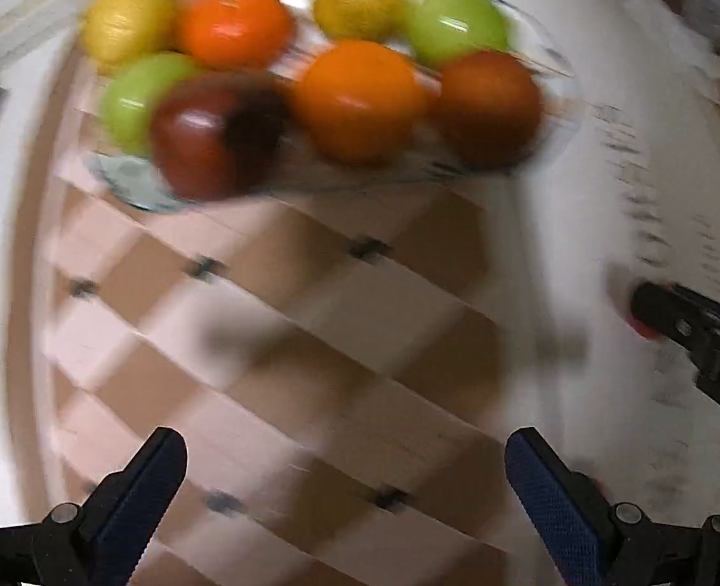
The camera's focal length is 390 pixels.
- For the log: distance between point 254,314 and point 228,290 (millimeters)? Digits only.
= 19
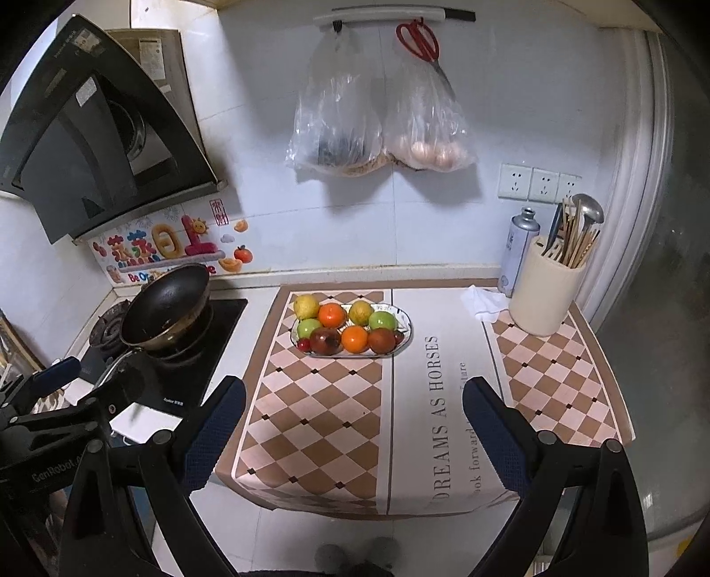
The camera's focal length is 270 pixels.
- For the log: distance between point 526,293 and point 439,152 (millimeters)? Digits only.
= 368
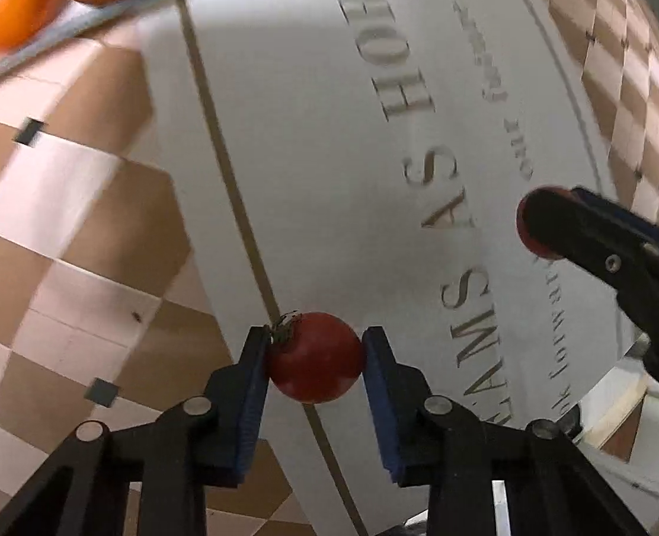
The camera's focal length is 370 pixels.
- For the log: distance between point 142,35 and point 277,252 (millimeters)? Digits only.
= 118
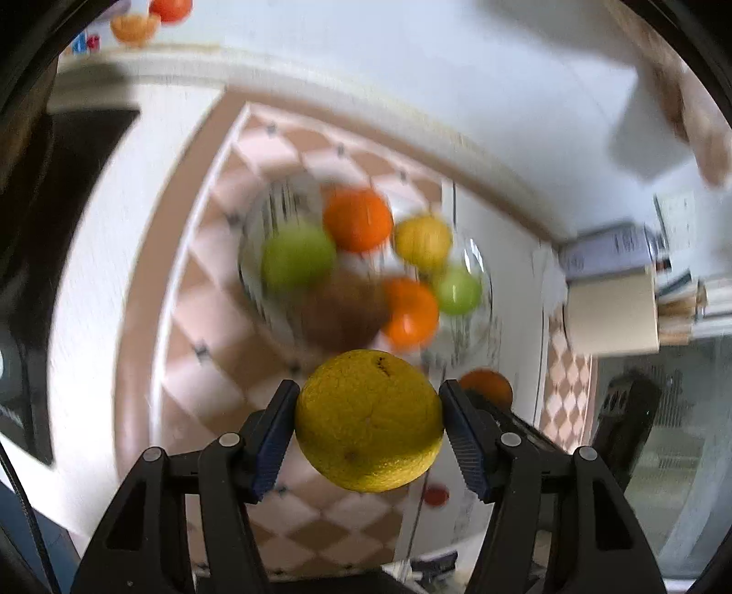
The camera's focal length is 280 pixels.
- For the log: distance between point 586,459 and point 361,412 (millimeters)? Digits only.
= 75
